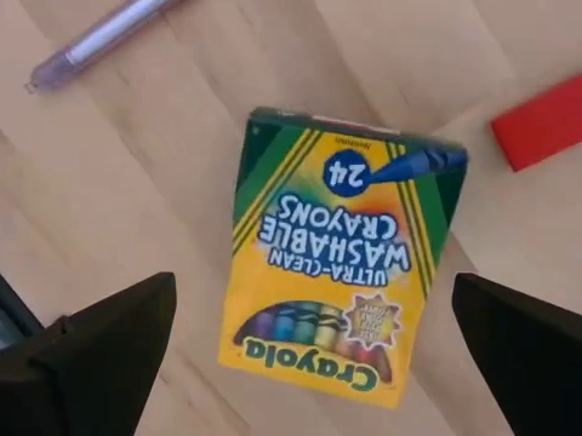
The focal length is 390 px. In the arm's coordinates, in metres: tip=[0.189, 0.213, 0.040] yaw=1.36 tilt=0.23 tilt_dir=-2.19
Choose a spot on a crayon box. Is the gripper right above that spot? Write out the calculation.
Crayon box: pixel (344, 257)
Going straight down, the gripper lands at: (329, 253)
Gap right in the picture ~ 0.005 m
Gap up in the picture ~ -0.001 m
Picture right, in the arm's axes = (cos(yaw), sin(yaw)) = (cos(1.36), sin(1.36)) = (0.209, 0.978)
Picture up, in the arm's axes = (-sin(yaw), cos(yaw)) = (-0.978, 0.209)
Move = gap right * picture right + gap up * picture up = 0.005 * (0.209, 0.978) + (-0.001) * (-0.978, 0.209) = (0.002, 0.005) m
Target = tip + move = (0.189, 0.213) + (0.002, 0.005) = (0.191, 0.218) m
Distance to move = sqrt(0.002**2 + 0.005**2) = 0.005 m
Lined up (within 0.02 m)? 0.005 < 0.02, so yes
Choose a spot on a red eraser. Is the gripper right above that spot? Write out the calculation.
Red eraser: pixel (576, 108)
Going straight down, the gripper lands at: (329, 253)
Gap right in the picture ~ 0.076 m
Gap up in the picture ~ 0.049 m
Picture right, in the arm's axes = (cos(yaw), sin(yaw)) = (cos(1.36), sin(1.36)) = (0.209, 0.978)
Picture up, in the arm's axes = (-sin(yaw), cos(yaw)) = (-0.978, 0.209)
Move = gap right * picture right + gap up * picture up = 0.076 * (0.209, 0.978) + 0.049 * (-0.978, 0.209) = (-0.032, 0.085) m
Target = tip + move = (0.189, 0.213) + (-0.032, 0.085) = (0.157, 0.298) m
Distance to move = sqrt((-0.032)**2 + 0.085**2) = 0.091 m
Lined up (within 0.02 m)? 0.091 >= 0.02, so no
